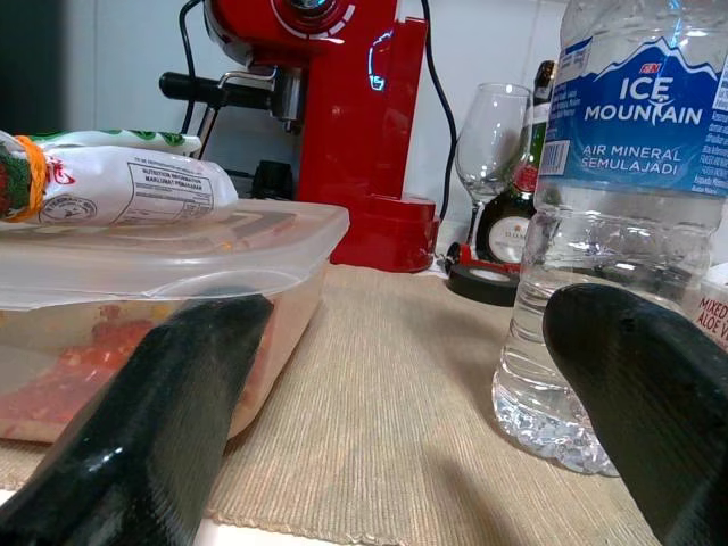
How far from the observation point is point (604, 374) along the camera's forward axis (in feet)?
0.265

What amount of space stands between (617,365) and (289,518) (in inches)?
3.45

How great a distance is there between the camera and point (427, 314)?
323mm

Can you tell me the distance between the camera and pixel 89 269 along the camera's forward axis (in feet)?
0.301

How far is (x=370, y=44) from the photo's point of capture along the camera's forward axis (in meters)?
0.398

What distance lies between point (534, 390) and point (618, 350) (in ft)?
0.329

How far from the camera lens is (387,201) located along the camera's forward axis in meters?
0.427

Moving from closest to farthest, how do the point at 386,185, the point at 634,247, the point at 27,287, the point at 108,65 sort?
the point at 27,287
the point at 634,247
the point at 386,185
the point at 108,65

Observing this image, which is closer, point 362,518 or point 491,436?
point 362,518

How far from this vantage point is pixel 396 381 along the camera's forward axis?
211 millimetres

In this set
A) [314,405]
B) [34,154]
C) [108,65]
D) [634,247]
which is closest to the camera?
[34,154]

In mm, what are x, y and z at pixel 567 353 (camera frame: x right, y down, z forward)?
(41, 17, 94)

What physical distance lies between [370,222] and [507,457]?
28.7cm

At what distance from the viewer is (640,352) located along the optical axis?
0.070m

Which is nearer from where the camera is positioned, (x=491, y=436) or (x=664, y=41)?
(x=664, y=41)

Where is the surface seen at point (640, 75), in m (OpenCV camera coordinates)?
(0.082, -0.057, 0.136)

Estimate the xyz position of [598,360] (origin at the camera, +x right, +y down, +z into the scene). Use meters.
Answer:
(0.042, 0.017, 0.082)

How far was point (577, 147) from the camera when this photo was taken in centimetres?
15.1

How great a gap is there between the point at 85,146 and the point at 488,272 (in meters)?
0.355

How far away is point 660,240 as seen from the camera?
0.145 m

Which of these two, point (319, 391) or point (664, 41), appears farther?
point (319, 391)

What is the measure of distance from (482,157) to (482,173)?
0.058ft

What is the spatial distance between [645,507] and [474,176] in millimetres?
457
